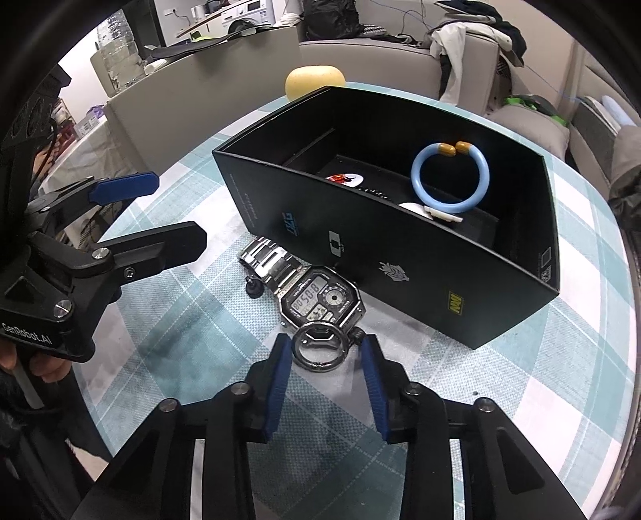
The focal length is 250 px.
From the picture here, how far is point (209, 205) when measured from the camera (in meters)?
0.198

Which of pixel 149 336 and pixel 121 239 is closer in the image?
pixel 121 239

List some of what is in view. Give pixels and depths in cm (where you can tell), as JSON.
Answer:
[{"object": "steel ring", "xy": [307, 357]}, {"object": "silver digital watch", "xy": [321, 299], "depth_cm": 12.9}, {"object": "blue bangle", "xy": [451, 177]}, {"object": "small black stud", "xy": [254, 289], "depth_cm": 14.5}, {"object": "open black box", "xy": [400, 260], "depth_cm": 10.1}]

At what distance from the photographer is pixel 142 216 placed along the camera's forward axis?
20.7cm

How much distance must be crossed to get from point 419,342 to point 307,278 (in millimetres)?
72

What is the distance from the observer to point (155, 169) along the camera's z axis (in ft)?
0.935

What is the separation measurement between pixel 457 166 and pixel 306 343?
0.161m

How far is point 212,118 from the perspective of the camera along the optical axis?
0.305m

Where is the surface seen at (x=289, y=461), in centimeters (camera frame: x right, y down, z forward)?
(-2.0, 9.4, 9.9)

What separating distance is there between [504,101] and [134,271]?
1728 millimetres

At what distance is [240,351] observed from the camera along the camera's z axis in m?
0.131

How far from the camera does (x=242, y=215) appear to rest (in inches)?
6.19

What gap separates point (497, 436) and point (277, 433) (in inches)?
4.02

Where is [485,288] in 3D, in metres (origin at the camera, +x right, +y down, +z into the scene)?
(0.061, 0.004, 0.081)

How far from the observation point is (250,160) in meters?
0.102

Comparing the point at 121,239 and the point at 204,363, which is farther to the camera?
the point at 204,363

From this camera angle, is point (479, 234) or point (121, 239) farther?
point (479, 234)

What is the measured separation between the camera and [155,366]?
127mm
